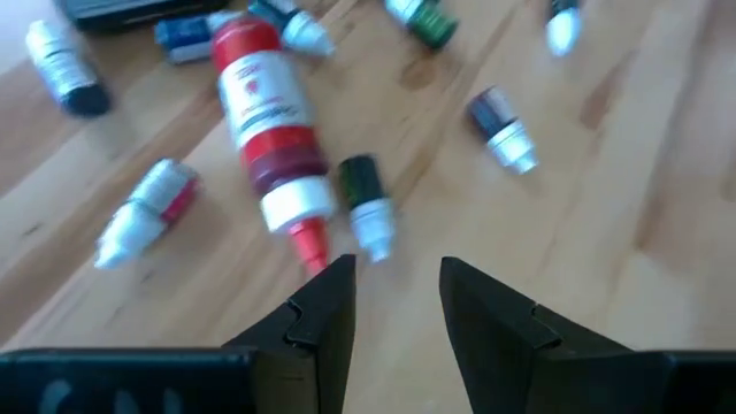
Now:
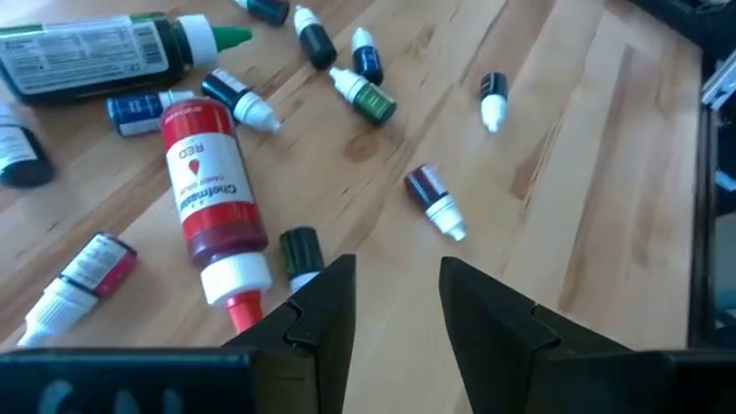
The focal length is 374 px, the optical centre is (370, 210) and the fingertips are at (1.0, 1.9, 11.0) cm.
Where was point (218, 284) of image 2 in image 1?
[281, 211]
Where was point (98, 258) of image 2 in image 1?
[163, 183]
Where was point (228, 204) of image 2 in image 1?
[288, 127]
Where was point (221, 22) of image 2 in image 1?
out of view
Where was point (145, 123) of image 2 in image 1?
[196, 48]
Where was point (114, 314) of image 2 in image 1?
[181, 241]
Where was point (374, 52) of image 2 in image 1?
out of view
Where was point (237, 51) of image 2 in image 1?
out of view
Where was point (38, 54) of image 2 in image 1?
out of view
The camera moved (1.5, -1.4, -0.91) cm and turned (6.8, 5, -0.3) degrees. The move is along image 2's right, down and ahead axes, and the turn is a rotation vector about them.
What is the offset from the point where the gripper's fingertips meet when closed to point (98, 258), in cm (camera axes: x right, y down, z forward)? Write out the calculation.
Same point in image 1: (163, 183)
Lens distortion: small
With the camera's turn undone = (163, 183) rotated by (-6.8, -5, 0.3) degrees = (119, 226)
Parallax in y = 226 − 258 = -32 px
Pixels from centre = 226 − 210 = 16 px
Depth = (focal length × move down − pixels from centre × move ahead) / parallax = (374 × (-1.4) − 16 × (-0.91)) / (-32) = (-523.6 − (-14.56)) / (-32) = -509.04 / (-32) = 15.9 cm
Right of the camera = (x − centre x) × depth / focal length = (98 − 370) × 15.9 / 374 = -11.6 cm
Down from the camera = (y − centre y) × depth / focal length = (258 − 210) × 15.9 / 374 = 2.0 cm
From the fingertips = (right, down, depth) − fingertips = (-11.6, 2.0, 15.9) − (1.0, 1.9, 11.0) = (-12.6, 0.1, 4.9) cm
Between the fingers? no
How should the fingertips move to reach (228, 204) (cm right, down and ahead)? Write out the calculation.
Same point in image 1: (288, 127)
Lens distortion: small
With the camera's turn undone = (288, 127) rotated by (-6.8, -5, 0.3) degrees = (255, 171)
Parallax in y = 171 − 204 = -33 px
Pixels from centre = 171 − 210 = -39 px
Depth = (focal length × move down − pixels from centre × move ahead) / parallax = (374 × (-1.4) − (-39) × (-0.91)) / (-33) = (-523.6 − 35.49) / (-33) = -559.09 / (-33) = 16.9 cm
Right of the camera = (x − centre x) × depth / focal length = (228 − 370) × 16.9 / 374 = -6.4 cm
Down from the camera = (y − centre y) × depth / focal length = (204 − 210) × 16.9 / 374 = -0.3 cm
From the fingertips = (right, down, depth) − fingertips = (-6.4, -0.3, 16.9) − (1.0, 1.9, 11.0) = (-7.4, -2.2, 5.9) cm
Between the fingers? no
